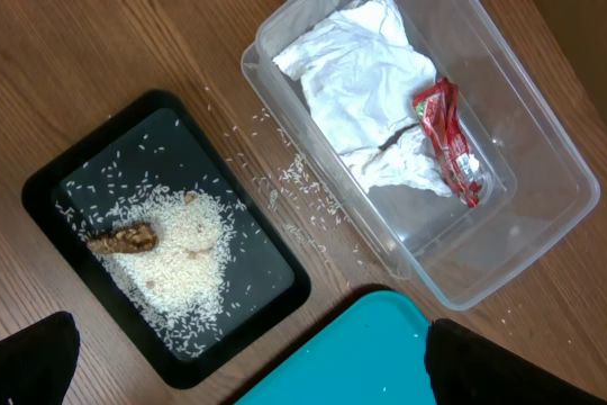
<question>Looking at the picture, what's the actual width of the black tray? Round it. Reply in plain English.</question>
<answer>Width-wise, the black tray comes in at 20 centimetres.</answer>
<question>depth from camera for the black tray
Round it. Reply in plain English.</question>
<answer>The estimated depth of the black tray from the camera is 40 centimetres.</answer>
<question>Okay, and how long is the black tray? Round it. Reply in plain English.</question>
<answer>Measured along its longest side, the black tray is about 29 centimetres.</answer>
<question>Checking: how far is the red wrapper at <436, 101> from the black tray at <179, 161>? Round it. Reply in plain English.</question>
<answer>The estimated distance from the black tray at <179, 161> to the red wrapper at <436, 101> is 28 centimetres.</answer>
